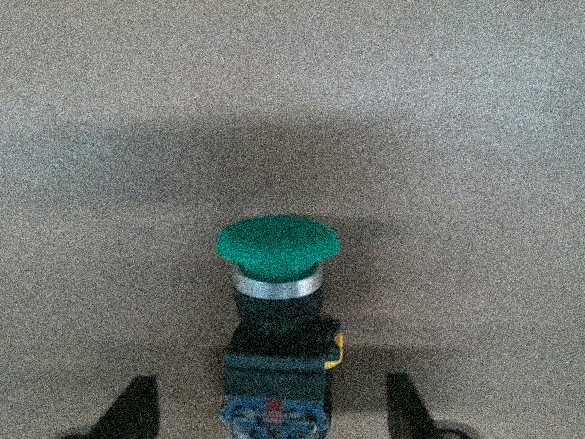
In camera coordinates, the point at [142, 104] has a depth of 0.150 m.
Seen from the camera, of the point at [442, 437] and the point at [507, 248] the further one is the point at [507, 248].
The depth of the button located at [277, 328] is 0.131 m.
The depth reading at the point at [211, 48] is 0.142 m.
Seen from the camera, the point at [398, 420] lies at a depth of 0.129 m.
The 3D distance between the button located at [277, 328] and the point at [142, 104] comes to 0.091 m.
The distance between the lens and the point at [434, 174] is 0.141 m.
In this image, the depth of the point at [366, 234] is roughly 0.148 m.
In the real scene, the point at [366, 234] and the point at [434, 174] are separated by 0.031 m, point to point.
